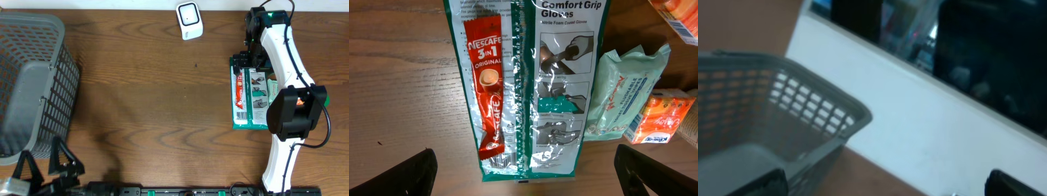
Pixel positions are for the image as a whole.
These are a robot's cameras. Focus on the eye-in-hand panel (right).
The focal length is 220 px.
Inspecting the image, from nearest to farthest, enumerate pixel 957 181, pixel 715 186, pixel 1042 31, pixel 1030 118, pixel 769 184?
pixel 769 184 < pixel 715 186 < pixel 1042 31 < pixel 1030 118 < pixel 957 181

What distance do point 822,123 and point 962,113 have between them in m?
0.451

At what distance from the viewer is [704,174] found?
0.414 meters

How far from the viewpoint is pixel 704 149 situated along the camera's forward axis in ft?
1.403

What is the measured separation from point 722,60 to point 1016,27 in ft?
2.312

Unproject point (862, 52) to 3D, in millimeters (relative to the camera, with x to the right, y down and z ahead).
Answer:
(-32, -146, 711)

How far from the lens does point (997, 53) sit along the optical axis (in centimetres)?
62.5

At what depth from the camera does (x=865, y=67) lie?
71.9cm

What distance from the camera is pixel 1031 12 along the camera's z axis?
582 millimetres

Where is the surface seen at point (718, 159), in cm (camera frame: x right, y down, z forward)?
(-30.9, 12.5, 45.2)

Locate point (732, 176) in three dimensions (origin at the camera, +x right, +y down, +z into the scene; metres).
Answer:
(-0.272, 0.154, 0.436)

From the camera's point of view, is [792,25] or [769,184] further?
[792,25]

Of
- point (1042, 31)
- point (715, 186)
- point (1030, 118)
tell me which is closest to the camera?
point (715, 186)

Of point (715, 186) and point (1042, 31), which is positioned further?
point (1042, 31)

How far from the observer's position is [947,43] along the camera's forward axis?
65.2 cm

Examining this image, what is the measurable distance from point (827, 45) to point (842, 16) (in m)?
0.105

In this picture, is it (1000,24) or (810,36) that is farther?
(810,36)

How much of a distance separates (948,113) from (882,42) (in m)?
0.311

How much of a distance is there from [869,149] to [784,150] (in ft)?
1.121

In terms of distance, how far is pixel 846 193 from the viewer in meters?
0.612

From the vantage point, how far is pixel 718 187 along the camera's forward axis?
40.5cm

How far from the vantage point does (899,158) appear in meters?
0.768

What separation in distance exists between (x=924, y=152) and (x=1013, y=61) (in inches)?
15.57
